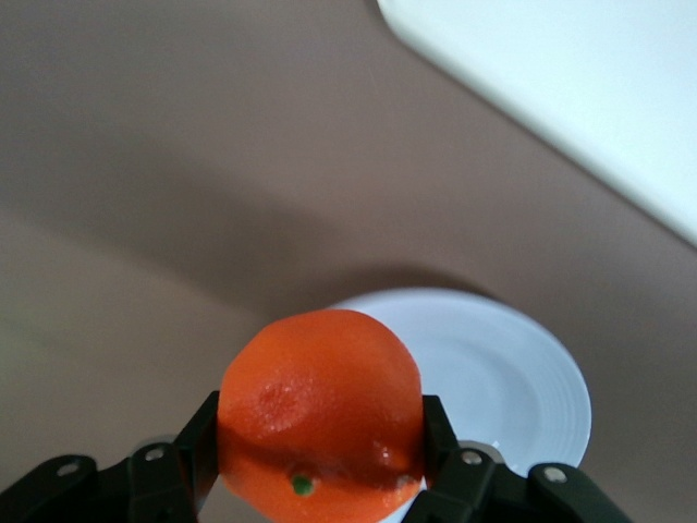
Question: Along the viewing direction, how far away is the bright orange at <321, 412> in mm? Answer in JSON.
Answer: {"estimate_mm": 120}

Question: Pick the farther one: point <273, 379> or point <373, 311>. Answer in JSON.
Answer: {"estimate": "point <373, 311>"}

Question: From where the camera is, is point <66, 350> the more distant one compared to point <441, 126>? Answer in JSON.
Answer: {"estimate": true}

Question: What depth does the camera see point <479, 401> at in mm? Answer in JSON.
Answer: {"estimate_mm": 283}

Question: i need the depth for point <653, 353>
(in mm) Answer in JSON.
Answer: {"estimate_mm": 266}

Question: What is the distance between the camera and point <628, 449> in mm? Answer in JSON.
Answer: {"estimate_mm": 297}

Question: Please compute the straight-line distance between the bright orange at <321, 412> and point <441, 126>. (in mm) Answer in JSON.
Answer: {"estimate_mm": 164}

